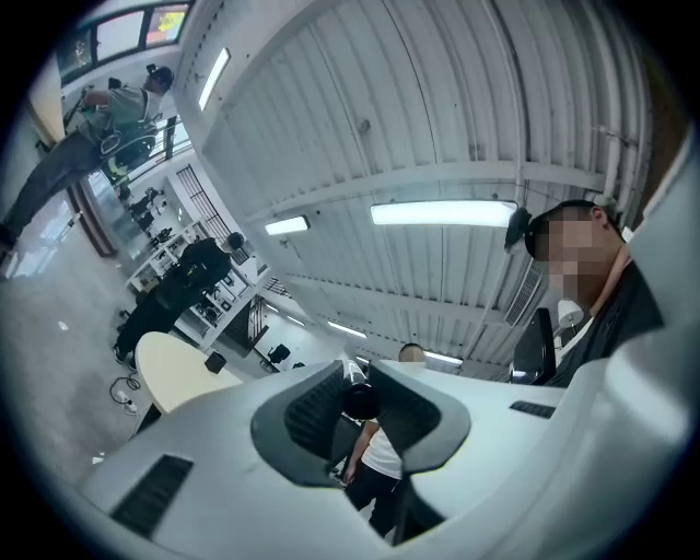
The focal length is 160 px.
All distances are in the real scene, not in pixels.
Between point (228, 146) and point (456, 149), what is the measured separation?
347.8 cm

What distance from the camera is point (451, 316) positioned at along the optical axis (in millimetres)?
2271

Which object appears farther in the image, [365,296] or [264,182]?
[365,296]

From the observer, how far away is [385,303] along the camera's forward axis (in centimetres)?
294.4

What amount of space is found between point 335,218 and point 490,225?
1.851m

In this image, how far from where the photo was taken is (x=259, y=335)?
19.890 ft

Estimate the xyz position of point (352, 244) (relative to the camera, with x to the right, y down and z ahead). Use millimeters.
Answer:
(7, -495, 2477)

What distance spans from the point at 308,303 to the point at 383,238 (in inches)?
159.11

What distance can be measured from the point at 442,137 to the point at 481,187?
0.548 m

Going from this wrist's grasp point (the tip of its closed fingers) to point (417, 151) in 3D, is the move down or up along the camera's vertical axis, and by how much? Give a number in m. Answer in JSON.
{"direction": "up", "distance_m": 1.165}

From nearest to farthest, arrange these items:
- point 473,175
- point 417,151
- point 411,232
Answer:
1. point 473,175
2. point 417,151
3. point 411,232

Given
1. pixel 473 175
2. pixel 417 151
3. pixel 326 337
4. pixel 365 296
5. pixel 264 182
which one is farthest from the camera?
pixel 326 337

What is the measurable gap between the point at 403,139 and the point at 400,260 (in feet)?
4.832

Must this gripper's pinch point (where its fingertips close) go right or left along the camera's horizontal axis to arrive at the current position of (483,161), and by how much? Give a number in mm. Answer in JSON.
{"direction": "right", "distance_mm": 1064}

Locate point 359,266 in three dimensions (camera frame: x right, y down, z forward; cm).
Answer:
(11.8, -17.9, 276.6)

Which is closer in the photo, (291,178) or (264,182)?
(291,178)

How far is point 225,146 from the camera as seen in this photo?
2065 mm

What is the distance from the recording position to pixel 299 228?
7.179 ft

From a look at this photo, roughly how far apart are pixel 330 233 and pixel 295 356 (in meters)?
5.281

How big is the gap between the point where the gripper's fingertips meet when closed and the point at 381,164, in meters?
1.793

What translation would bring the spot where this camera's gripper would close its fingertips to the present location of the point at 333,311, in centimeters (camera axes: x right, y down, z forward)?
(-58.0, 96.8, 471.8)

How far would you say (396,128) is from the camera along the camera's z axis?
3.696ft

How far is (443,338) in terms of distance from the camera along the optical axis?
308.9 cm

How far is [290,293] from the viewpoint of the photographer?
491.6 cm

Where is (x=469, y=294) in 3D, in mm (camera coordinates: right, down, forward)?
(1639, 250, 2019)

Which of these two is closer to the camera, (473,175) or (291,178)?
(473,175)

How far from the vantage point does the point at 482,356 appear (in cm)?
285.2
